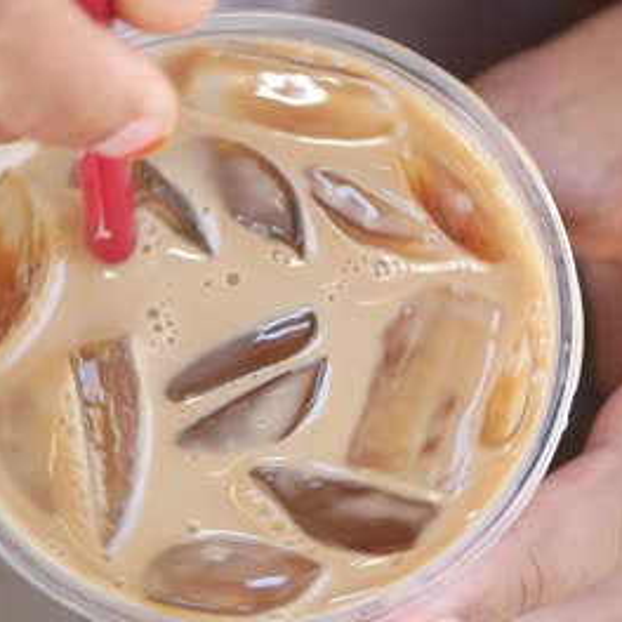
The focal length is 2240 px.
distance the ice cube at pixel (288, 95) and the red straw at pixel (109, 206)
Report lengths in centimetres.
4

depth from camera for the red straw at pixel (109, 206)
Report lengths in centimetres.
31

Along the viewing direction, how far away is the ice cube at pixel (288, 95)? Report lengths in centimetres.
34

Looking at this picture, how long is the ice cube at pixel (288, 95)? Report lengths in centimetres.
4

